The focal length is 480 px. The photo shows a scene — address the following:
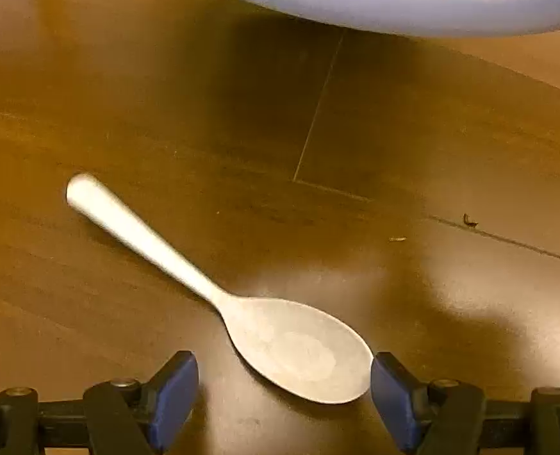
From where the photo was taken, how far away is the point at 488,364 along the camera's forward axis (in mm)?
193

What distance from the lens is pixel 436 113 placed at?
10.47 inches

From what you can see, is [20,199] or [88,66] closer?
[20,199]

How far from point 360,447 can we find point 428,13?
15.7 cm

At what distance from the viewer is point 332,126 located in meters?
0.255

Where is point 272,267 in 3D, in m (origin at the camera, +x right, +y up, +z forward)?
(-0.003, -0.018, 0.212)

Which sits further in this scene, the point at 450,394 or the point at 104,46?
the point at 104,46

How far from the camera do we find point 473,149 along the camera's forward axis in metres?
0.254

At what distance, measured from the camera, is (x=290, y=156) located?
24.3 centimetres

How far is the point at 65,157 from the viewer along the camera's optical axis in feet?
0.783

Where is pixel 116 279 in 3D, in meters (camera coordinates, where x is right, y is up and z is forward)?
(-0.073, -0.023, 0.205)

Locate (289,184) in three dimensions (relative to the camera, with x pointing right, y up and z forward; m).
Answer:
(0.005, 0.021, 0.235)

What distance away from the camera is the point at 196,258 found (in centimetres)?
21.2

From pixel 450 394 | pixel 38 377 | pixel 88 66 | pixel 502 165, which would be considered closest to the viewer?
pixel 450 394

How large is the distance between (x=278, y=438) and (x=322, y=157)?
139mm

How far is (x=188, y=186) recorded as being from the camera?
0.761 ft

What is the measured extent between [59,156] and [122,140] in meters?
0.036

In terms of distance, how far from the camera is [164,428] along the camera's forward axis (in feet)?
0.328

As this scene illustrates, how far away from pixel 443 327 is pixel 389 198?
6.9cm

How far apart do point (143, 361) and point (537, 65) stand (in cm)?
32.5

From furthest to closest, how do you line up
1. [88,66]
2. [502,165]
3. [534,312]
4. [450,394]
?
[88,66] > [502,165] > [534,312] > [450,394]

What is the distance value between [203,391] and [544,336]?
0.522 ft

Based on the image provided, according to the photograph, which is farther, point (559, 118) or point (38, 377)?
point (559, 118)
